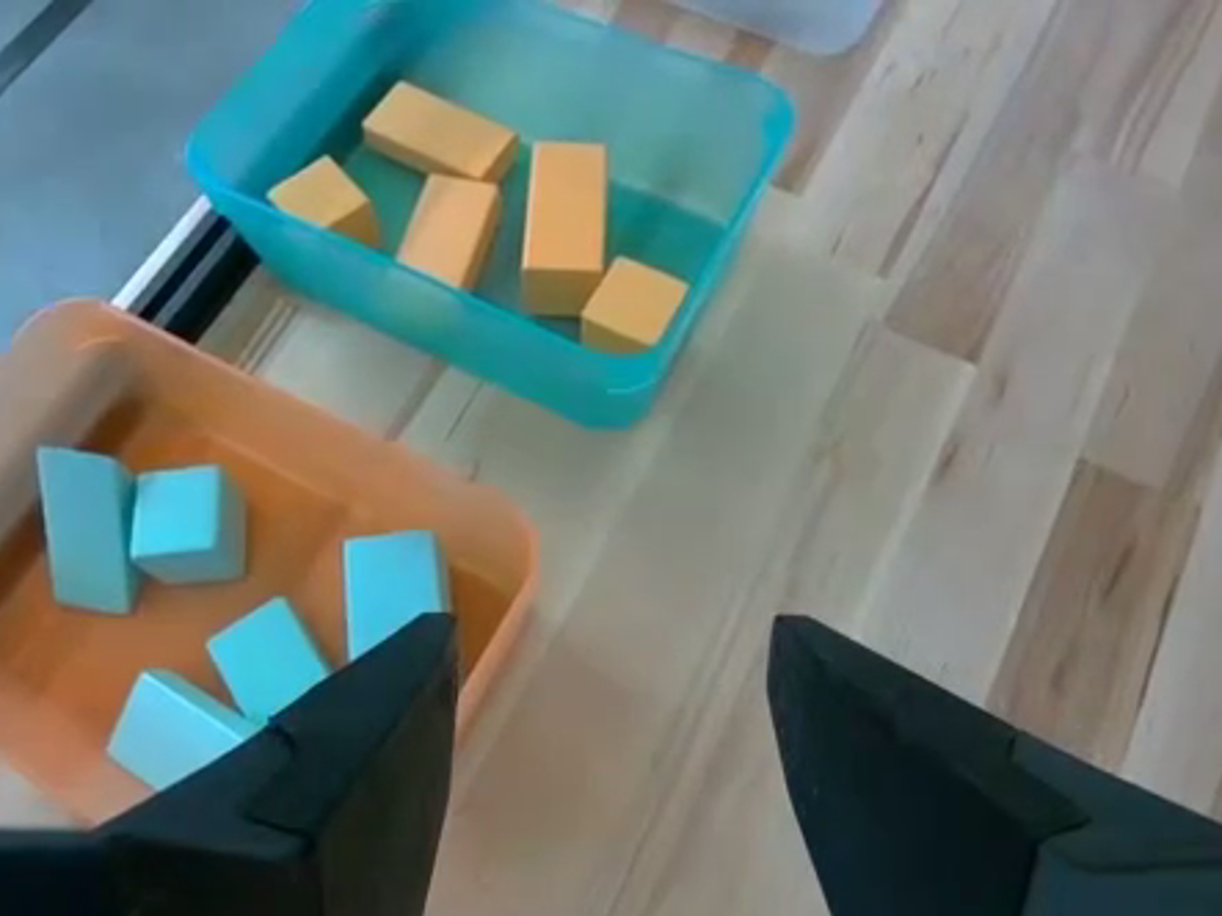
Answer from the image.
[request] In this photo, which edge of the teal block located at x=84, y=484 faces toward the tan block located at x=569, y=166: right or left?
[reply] right
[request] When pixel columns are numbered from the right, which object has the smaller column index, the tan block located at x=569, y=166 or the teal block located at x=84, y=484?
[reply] the tan block
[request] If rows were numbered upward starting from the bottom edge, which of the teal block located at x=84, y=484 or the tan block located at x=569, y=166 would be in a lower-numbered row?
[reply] the teal block
